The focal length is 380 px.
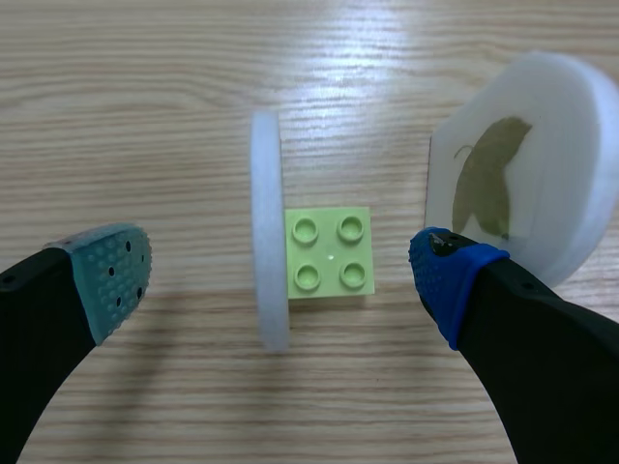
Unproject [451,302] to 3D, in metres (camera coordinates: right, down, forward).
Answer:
(0.037, 0.019, 0.102)

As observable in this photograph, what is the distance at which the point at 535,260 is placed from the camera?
0.091 metres

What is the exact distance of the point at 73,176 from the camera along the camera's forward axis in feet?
0.524

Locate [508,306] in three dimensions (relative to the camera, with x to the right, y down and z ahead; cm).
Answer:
(4.2, 1.7, 8.2)

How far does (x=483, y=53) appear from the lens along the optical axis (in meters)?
0.172

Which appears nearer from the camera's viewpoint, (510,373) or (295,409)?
(510,373)

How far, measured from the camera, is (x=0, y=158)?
0.522ft

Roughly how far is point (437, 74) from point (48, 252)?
0.163 metres

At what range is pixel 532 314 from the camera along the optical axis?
2.98 inches

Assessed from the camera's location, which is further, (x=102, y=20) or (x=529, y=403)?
(x=102, y=20)

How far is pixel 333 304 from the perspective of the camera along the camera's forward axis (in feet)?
0.521

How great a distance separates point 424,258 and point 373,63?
0.101m

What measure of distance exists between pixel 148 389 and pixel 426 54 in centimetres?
18.8

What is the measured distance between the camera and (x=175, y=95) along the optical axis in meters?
0.165

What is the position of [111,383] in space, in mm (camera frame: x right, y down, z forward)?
(-83, 62, 152)

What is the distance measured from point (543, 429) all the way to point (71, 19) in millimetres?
223

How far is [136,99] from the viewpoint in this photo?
0.538 ft

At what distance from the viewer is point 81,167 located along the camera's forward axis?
0.160 meters

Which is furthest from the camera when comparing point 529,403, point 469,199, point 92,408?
point 92,408

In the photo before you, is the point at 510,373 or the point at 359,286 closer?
the point at 510,373

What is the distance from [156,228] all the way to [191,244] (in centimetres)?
1.6

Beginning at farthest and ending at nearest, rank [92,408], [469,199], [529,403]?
1. [92,408]
2. [469,199]
3. [529,403]

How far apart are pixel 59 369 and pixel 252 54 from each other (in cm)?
14.1
